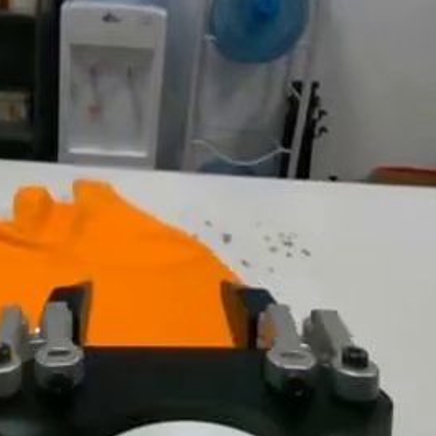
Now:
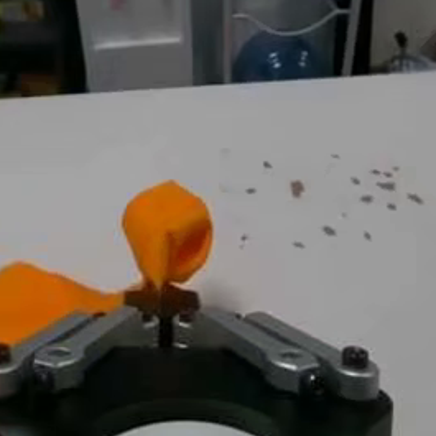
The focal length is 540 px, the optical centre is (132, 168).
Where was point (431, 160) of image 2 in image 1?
[319, 233]
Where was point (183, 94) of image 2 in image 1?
[151, 175]
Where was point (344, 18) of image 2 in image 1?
[286, 157]
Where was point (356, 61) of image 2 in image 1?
hidden
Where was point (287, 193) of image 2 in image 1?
[218, 240]
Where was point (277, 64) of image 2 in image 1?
hidden
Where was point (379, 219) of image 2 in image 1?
[277, 261]
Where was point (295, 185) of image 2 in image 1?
[224, 236]
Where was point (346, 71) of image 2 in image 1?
hidden
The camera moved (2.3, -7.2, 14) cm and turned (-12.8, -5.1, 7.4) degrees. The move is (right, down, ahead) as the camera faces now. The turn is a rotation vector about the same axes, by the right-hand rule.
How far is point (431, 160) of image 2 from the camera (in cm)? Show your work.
Match in image 1: (319, 233)
Lens distortion: small
Corrected for the turn = (319, 233) rotated by (12.8, 5.1, -7.4) degrees = (375, 83)
Parallax in y = 83 − 160 = -77 px
Pixels from centre = 83 − 168 = -85 px
Depth = (focal length × move down − pixels from centre × move ahead) ÷ parallax = (540 × (-7.2) − (-85) × 14) ÷ (-77) = (-3888 − (-1190)) ÷ (-77) = -2698 ÷ (-77) = 35.0 cm
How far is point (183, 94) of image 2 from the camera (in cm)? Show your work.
Match in image 1: (151, 175)
Lens distortion: small
Corrected for the turn = (151, 175) rotated by (12.8, 5.1, -7.4) degrees = (193, 47)
Parallax in y = 47 − 94 = -47 px
Pixels from centre = 47 − 168 = -121 px
Depth = (focal length × move down − pixels from centre × move ahead) ÷ parallax = (540 × (-7.2) − (-121) × 14) ÷ (-47) = (-3888 − (-1694)) ÷ (-47) = -2194 ÷ (-47) = 46.7 cm
